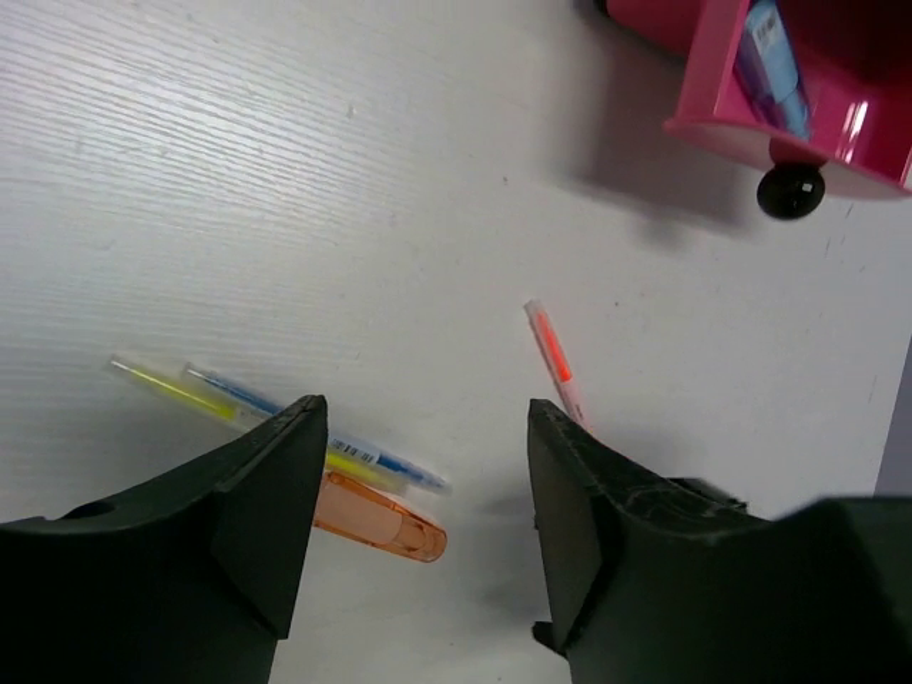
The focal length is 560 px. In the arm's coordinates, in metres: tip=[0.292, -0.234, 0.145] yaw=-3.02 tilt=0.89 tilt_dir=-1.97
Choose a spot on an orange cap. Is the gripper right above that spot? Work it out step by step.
Orange cap: pixel (378, 520)
Spot straight below the gripper: (288, 348)
Error right in the image ~ 0.039 m
Error up in the image ~ -0.091 m
Image right, in the arm's axes = (cos(yaw), sin(yaw)) = (cos(-3.02), sin(-3.02)) = (-0.993, -0.121)
Image up, in the arm's axes = (-sin(yaw), cos(yaw)) = (0.121, -0.993)
Move = error right * image right + error up * image up = 0.039 * (-0.993, -0.121) + (-0.091) * (0.121, -0.993) = (-0.050, 0.086) m
Target = tip + move = (0.292, -0.234) + (-0.050, 0.086) = (0.242, -0.148) m
Length of the move = sqrt((-0.050)**2 + 0.086**2) = 0.099 m
Lined up (within 0.02 m)? 0.099 >= 0.02, so no
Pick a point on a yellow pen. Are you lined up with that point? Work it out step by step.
Yellow pen: pixel (187, 392)
Spot straight below the gripper: (288, 348)
Error right in the image ~ -0.045 m
Error up in the image ~ -0.017 m
Image right, in the arm's axes = (cos(yaw), sin(yaw)) = (cos(-3.02), sin(-3.02)) = (-0.993, -0.121)
Image up, in the arm's axes = (-sin(yaw), cos(yaw)) = (0.121, -0.993)
Move = error right * image right + error up * image up = -0.045 * (-0.993, -0.121) + (-0.017) * (0.121, -0.993) = (0.043, 0.022) m
Target = tip + move = (0.292, -0.234) + (0.043, 0.022) = (0.335, -0.212) m
Length of the move = sqrt(0.043**2 + 0.022**2) = 0.048 m
Lined up (within 0.02 m)? 0.048 >= 0.02, so no
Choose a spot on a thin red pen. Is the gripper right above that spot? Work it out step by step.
Thin red pen: pixel (555, 358)
Spot straight below the gripper: (288, 348)
Error right in the image ~ 0.155 m
Error up in the image ~ -0.017 m
Image right, in the arm's axes = (cos(yaw), sin(yaw)) = (cos(-3.02), sin(-3.02)) = (-0.993, -0.121)
Image up, in the arm's axes = (-sin(yaw), cos(yaw)) = (0.121, -0.993)
Move = error right * image right + error up * image up = 0.155 * (-0.993, -0.121) + (-0.017) * (0.121, -0.993) = (-0.156, -0.002) m
Target = tip + move = (0.292, -0.234) + (-0.156, -0.002) = (0.136, -0.236) m
Length of the move = sqrt((-0.156)**2 + (-0.002)**2) = 0.156 m
Lined up (within 0.02 m)? 0.156 >= 0.02, so no
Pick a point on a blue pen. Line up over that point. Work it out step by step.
Blue pen: pixel (355, 448)
Spot straight below the gripper: (288, 348)
Error right in the image ~ 0.030 m
Error up in the image ~ -0.053 m
Image right, in the arm's axes = (cos(yaw), sin(yaw)) = (cos(-3.02), sin(-3.02)) = (-0.993, -0.121)
Image up, in the arm's axes = (-sin(yaw), cos(yaw)) = (0.121, -0.993)
Move = error right * image right + error up * image up = 0.030 * (-0.993, -0.121) + (-0.053) * (0.121, -0.993) = (-0.036, 0.049) m
Target = tip + move = (0.292, -0.234) + (-0.036, 0.049) = (0.256, -0.185) m
Length of the move = sqrt((-0.036)**2 + 0.049**2) = 0.061 m
Lined up before moving (within 0.02 m)? 0.061 >= 0.02, so no
